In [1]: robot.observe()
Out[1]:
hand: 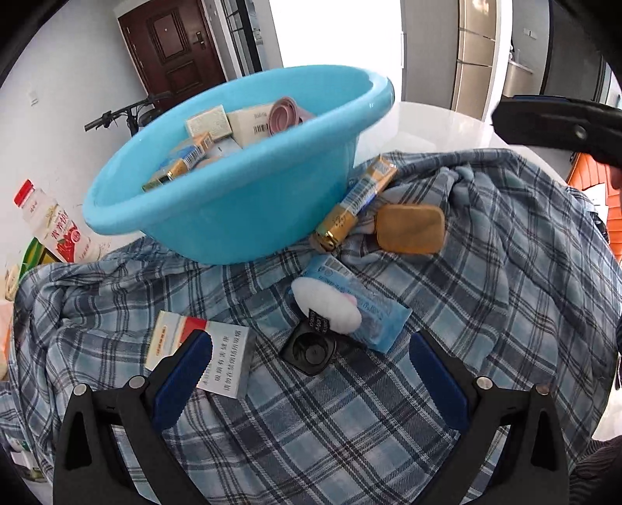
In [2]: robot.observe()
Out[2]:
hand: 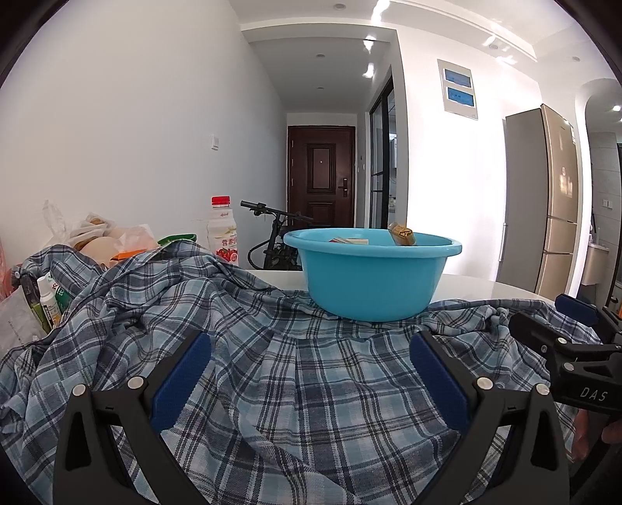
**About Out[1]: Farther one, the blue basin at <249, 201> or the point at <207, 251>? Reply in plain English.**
The point at <207, 251> sits farther back.

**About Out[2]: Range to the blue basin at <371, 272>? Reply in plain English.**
That's 11.4 inches.

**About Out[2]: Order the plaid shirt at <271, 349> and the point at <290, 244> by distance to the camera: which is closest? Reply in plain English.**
It's the plaid shirt at <271, 349>.

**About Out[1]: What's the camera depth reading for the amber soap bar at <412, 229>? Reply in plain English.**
Around 7.4 inches.

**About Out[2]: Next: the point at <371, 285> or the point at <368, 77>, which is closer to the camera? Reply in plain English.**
The point at <371, 285> is in front.

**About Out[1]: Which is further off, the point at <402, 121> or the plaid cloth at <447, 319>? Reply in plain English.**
That would be the point at <402, 121>.

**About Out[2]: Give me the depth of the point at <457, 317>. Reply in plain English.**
11.8 inches.

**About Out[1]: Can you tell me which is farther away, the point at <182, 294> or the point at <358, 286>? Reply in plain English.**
Probably the point at <182, 294>.

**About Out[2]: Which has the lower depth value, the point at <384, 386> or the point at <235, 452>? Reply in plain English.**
The point at <235, 452>, by the look of it.

